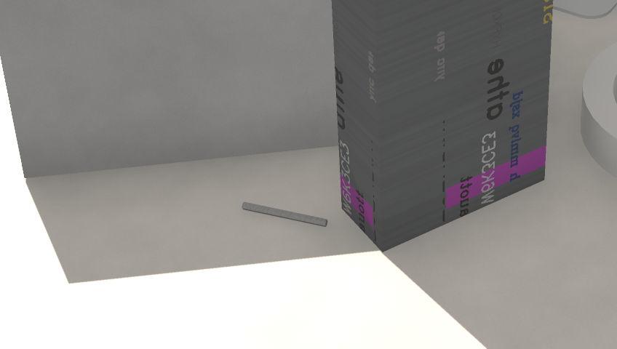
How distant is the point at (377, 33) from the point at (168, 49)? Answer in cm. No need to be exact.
13 centimetres
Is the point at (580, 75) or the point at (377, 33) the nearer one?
the point at (377, 33)
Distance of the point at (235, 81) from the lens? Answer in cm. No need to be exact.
88 centimetres
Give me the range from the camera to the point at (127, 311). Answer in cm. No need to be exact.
84 centimetres
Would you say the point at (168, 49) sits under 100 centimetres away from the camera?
yes
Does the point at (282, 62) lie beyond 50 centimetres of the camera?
yes
